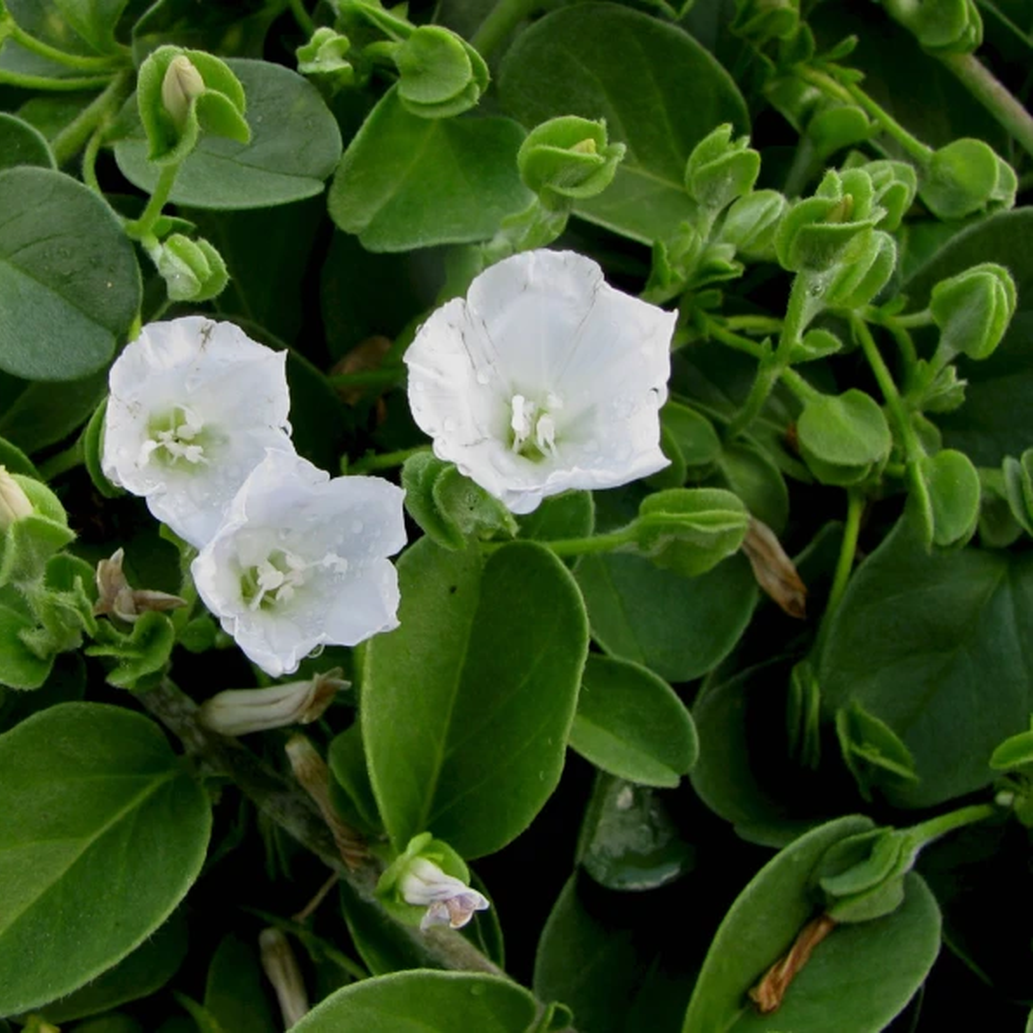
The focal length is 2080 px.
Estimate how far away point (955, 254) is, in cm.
20.4
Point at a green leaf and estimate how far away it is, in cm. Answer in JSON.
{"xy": [473, 693], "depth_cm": 18.0}
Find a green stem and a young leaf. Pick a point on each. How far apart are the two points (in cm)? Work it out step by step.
Green stem: at (888, 389), depth ≈ 19.9 cm
Young leaf: at (52, 856), depth ≈ 17.4 cm
Offset in the image plane ≈ 8.6 cm
Depth offset = 19.9 - 17.4 = 2.5 cm
Total distance = sqrt(offset in the image plane^2 + depth offset^2) = sqrt(8.6^2 + 2.5^2) = 9.0 cm
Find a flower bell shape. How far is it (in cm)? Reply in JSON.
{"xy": [544, 379], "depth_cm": 17.7}
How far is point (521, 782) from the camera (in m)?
0.18
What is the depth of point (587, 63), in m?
0.21
